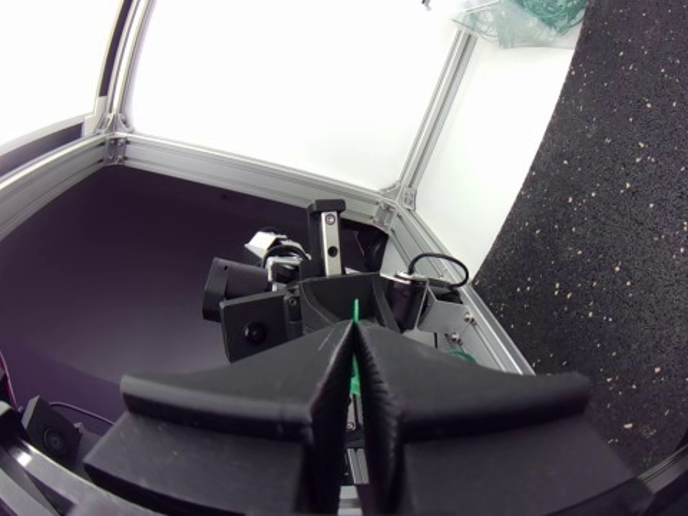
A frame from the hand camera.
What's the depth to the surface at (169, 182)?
roughly 266.3 cm

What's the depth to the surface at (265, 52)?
roughly 60.3 cm

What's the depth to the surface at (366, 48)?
roughly 62.6 cm

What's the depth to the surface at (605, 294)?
roughly 25.8 cm

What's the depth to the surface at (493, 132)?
roughly 50.6 cm

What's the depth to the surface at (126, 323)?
roughly 137.3 cm

